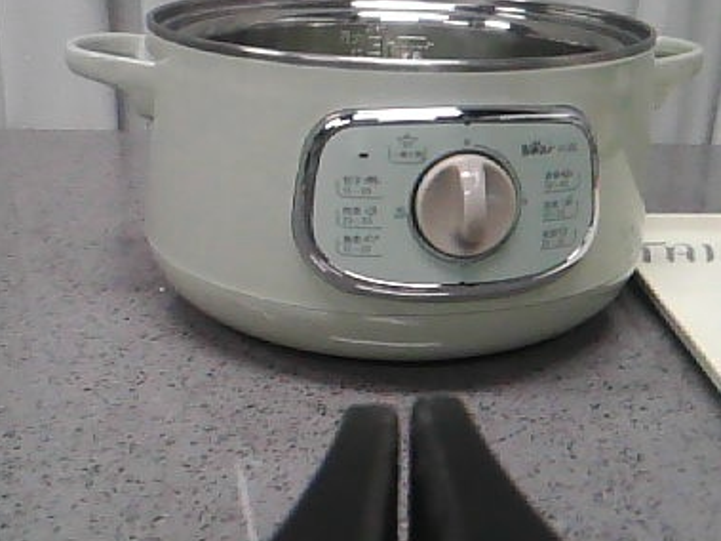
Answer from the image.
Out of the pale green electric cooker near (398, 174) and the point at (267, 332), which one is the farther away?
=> The point at (267, 332)
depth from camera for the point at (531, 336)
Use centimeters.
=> Approximately 39.8 centimeters
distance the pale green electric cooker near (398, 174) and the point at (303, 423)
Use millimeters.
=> Approximately 105 millimeters
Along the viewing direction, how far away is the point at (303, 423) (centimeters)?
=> Approximately 37.1 centimeters
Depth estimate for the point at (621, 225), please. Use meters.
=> Approximately 0.407 meters
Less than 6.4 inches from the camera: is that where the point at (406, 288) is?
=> No
